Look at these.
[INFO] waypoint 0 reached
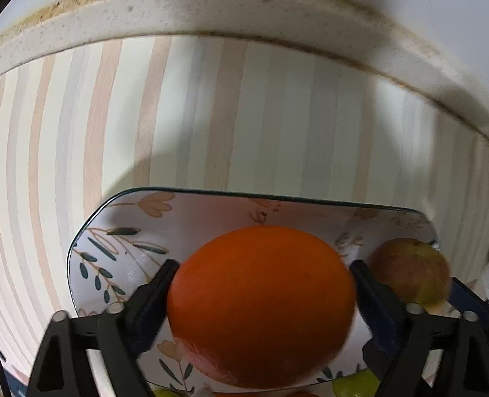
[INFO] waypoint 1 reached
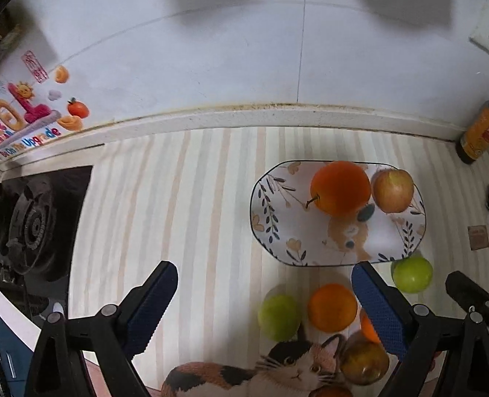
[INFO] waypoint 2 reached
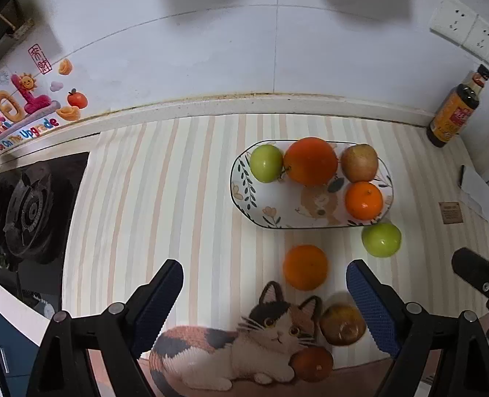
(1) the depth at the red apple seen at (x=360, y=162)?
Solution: Roughly 302 millimetres.
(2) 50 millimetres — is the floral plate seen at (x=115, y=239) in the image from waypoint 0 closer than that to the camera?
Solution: no
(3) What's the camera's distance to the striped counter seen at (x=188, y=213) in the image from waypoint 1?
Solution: That's 338 millimetres.
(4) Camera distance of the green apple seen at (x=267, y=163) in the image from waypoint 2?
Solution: 319 millimetres from the camera.
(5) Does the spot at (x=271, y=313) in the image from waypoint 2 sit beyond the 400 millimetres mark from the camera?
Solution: no
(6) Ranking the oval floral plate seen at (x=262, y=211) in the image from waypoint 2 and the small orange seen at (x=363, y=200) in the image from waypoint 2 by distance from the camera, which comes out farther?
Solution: Probably the oval floral plate.
